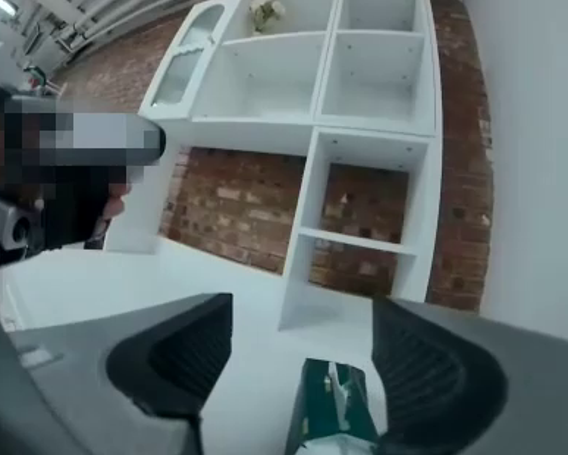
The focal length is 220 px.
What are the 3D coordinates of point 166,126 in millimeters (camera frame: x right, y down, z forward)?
(-466, -372, 753)

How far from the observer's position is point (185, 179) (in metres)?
1.053

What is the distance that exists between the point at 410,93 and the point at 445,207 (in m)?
0.447

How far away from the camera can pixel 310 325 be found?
0.674 meters

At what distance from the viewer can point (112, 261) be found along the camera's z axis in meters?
1.033

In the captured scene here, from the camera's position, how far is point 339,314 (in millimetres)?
663

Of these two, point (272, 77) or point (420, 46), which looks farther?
point (272, 77)

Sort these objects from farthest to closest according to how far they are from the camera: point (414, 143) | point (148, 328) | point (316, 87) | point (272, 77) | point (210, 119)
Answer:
point (272, 77) > point (210, 119) > point (316, 87) > point (414, 143) > point (148, 328)

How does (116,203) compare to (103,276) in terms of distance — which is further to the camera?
(103,276)

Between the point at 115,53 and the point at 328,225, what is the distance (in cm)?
284.6

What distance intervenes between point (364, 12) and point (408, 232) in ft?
2.928

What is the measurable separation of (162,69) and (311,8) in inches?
27.63

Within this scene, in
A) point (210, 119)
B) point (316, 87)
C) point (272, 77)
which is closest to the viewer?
point (316, 87)

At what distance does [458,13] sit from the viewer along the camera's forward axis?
0.619m

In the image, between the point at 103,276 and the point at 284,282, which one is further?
the point at 103,276

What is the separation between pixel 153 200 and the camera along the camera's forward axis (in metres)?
0.918

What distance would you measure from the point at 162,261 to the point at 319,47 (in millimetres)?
1055

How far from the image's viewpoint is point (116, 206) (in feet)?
0.476

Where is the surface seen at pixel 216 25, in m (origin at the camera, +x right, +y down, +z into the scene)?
(-0.293, -0.790, 0.647)

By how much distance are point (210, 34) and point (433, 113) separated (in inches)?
33.92

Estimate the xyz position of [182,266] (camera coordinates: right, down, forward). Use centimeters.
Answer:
(-41.5, 16.9, 89.4)

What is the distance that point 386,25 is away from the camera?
2.096ft

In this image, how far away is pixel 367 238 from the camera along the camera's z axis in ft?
2.471
